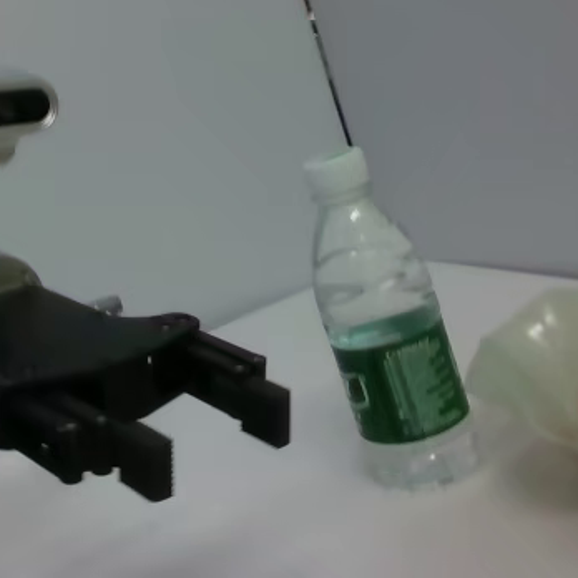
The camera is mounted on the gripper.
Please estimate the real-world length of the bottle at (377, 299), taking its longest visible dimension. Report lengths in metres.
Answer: 0.179 m
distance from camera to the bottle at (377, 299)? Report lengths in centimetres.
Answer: 50.9 cm
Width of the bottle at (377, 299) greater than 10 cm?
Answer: no
